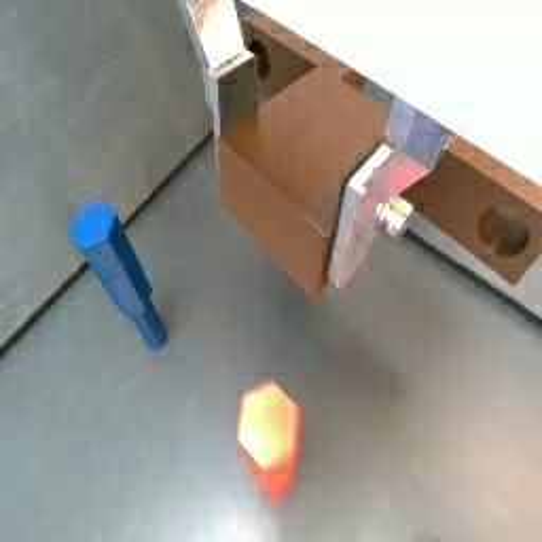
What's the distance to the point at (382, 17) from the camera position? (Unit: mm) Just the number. 65
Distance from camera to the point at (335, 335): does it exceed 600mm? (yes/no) no
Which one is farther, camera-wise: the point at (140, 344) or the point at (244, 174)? point at (140, 344)
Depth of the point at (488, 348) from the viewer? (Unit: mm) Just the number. 230
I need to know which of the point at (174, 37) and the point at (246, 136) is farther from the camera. point at (174, 37)
